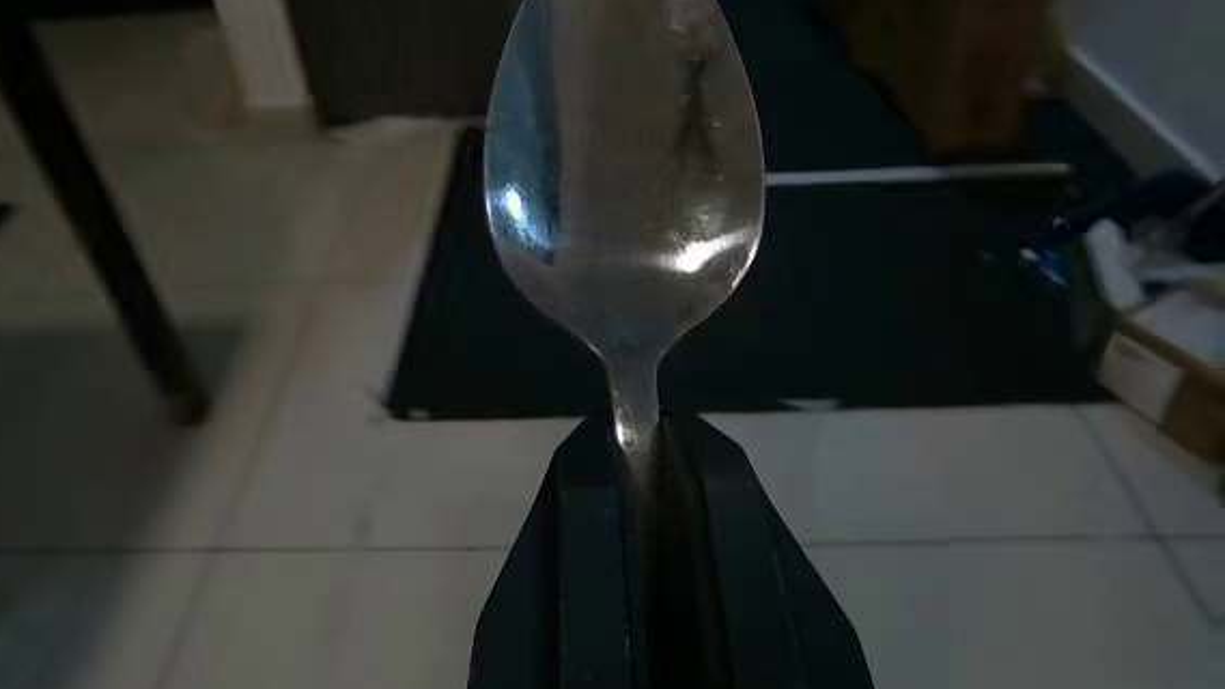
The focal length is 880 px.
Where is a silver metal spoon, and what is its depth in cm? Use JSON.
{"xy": [623, 175], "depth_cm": 11.7}
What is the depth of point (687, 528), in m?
0.077
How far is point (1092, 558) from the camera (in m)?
0.960
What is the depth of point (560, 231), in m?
0.119
